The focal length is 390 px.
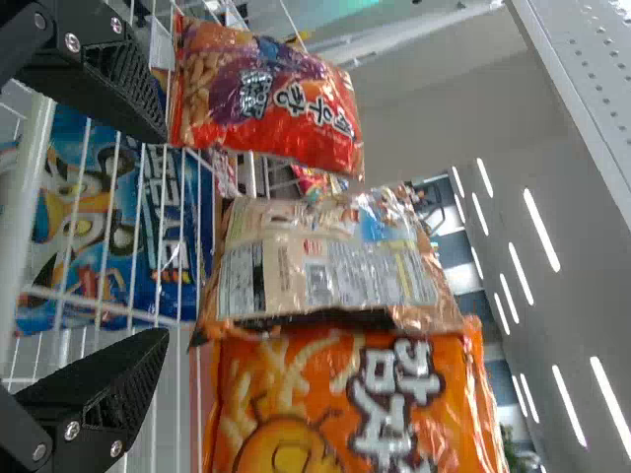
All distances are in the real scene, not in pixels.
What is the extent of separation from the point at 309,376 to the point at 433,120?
1907mm

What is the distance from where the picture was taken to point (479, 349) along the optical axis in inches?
12.20

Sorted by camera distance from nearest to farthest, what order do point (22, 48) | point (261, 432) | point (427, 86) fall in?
point (22, 48) < point (261, 432) < point (427, 86)

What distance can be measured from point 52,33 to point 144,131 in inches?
2.06

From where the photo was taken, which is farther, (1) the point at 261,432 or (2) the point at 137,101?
(1) the point at 261,432

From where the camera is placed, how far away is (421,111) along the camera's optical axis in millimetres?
1912

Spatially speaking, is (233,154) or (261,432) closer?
(261,432)

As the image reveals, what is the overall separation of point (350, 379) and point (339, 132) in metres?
0.23

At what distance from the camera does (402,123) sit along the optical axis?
1976mm

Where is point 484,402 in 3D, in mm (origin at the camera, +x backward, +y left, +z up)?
(-287, -123, -126)

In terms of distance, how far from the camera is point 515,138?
215.3 centimetres

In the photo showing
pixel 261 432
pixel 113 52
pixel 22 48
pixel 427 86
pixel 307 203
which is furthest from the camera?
pixel 427 86

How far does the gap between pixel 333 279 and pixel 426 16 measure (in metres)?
0.36

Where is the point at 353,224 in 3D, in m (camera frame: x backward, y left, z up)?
(-0.339, -0.029, 0.009)

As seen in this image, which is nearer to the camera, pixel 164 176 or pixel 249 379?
pixel 249 379

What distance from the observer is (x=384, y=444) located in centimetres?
25.8

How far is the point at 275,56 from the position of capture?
38.2 centimetres

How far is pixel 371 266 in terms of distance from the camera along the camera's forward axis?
317mm

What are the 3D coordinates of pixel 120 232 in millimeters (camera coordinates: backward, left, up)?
(-373, 192, 2)

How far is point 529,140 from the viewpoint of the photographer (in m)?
2.18

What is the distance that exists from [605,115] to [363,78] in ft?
5.42

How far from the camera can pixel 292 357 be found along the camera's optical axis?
30.0 centimetres

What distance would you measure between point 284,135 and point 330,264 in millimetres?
145
